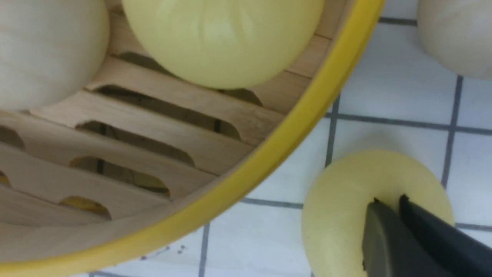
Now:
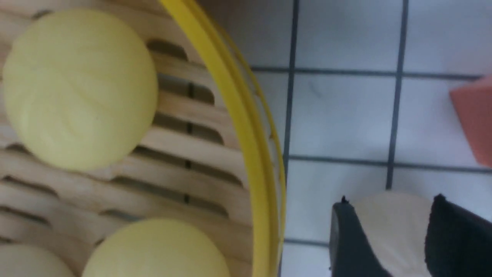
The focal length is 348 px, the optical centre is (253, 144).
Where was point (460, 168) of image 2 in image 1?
out of view
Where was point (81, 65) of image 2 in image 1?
out of view
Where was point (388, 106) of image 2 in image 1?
out of view
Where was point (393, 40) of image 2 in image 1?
out of view
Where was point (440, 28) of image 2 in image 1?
out of view
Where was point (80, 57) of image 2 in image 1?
out of view
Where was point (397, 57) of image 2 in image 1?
out of view
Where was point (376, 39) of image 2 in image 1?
out of view
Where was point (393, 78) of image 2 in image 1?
out of view
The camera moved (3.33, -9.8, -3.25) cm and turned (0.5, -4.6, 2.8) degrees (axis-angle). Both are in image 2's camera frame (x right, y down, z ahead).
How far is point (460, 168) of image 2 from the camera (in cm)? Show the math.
Same point in image 1: out of view, so can't triangulate
Depth by eye ≈ 15.7 cm
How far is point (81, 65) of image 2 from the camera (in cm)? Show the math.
Same point in image 1: out of view, so can't triangulate
Depth by eye ≈ 11.3 cm
